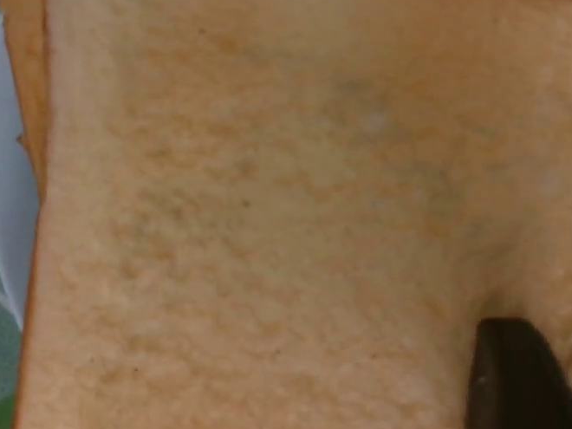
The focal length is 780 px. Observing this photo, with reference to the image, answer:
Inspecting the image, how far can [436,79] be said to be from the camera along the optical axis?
9.3 centimetres

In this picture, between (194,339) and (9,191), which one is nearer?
(194,339)

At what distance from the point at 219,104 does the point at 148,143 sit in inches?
0.41

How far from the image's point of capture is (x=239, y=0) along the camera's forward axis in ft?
0.307

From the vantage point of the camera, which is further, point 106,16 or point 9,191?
point 9,191

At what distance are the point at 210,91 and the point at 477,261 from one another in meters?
0.040

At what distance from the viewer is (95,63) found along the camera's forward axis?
96mm

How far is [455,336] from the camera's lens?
0.099 metres

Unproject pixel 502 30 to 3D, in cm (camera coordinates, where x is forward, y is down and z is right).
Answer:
(9.1, -2.2, 2.5)

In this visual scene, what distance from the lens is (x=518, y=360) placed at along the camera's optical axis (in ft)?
0.323

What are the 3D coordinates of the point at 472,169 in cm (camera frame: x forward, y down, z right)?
(9.7, -0.6, 2.3)

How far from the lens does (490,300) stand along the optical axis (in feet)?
0.328

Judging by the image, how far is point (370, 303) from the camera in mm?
99

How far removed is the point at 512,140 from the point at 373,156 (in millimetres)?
17

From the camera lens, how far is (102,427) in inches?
4.16

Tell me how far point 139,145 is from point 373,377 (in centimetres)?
4.2

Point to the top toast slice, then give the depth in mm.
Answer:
(323, 211), 97 mm
